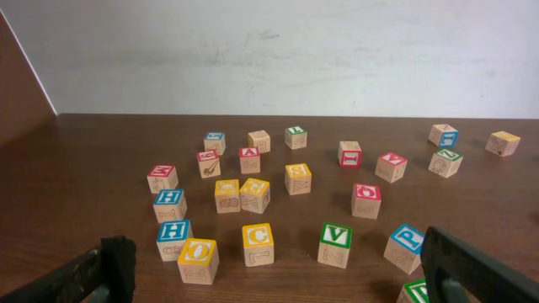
- estimated width of the W-sided cube seen at <335, 236> (mm): 29
- real length of the W-sided cube seen at <335, 236> (mm): 41
